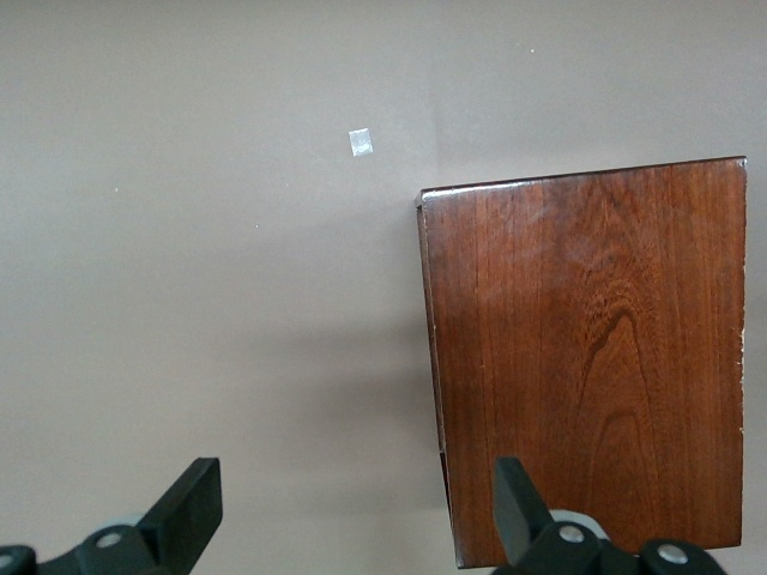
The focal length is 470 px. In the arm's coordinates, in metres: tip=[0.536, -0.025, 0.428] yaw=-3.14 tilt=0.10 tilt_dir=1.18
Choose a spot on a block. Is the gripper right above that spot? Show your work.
Block: at (584, 292)
Going straight down, the gripper lands at: (392, 279)
Offset right in the image: about 0.163 m
Offset up in the image: about 0.019 m (measured in the arm's xy plane; from this camera angle, the point appears below the landing spot)
Image right, in the arm's axes = (cos(yaw), sin(yaw)) = (cos(-3.14), sin(-3.14)) = (-1.000, -0.002)
Image up, in the arm's axes = (-sin(yaw), cos(yaw)) = (0.002, -1.000)
Move = offset right * image right + offset up * image up = 0.163 * (-1.000, -0.002) + 0.019 * (0.002, -1.000) = (-0.163, -0.019) m
Target = tip + move = (0.536, -0.025) + (-0.163, -0.019) = (0.373, -0.044) m
Distance to move = sqrt((-0.163)^2 + (-0.019)^2) = 0.164 m
Lined up (within 0.02 m)? 0.164 >= 0.02, so no
